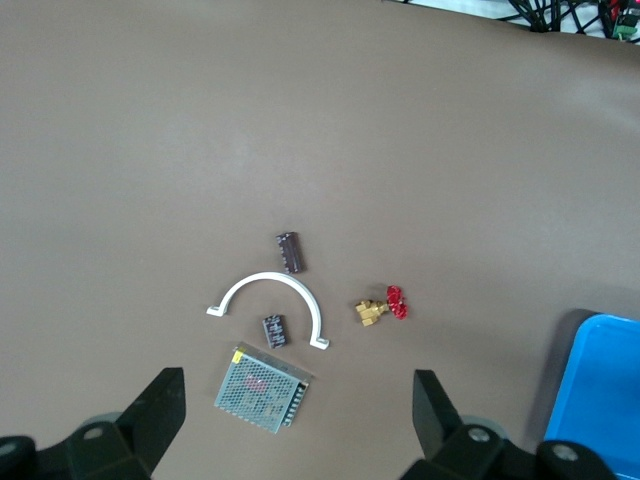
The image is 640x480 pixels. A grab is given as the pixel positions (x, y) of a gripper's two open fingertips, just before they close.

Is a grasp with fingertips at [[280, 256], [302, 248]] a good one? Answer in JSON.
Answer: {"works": true}

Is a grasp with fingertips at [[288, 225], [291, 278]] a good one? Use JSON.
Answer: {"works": false, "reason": "blocked"}

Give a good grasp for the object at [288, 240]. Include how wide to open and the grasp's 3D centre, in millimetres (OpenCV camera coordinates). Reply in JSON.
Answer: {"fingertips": [[278, 255], [305, 249]], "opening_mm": 44, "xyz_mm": [-50, 13, 614]}

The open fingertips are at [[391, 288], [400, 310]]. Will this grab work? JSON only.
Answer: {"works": false, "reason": "too_narrow"}

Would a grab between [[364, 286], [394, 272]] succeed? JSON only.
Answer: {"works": false, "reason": "misses"}

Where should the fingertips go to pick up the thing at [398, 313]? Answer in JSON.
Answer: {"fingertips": [[381, 303], [408, 295]]}

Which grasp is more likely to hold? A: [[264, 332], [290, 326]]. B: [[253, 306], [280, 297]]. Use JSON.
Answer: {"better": "A", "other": "misses"}

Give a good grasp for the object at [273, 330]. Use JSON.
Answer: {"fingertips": [[263, 332], [290, 325]]}

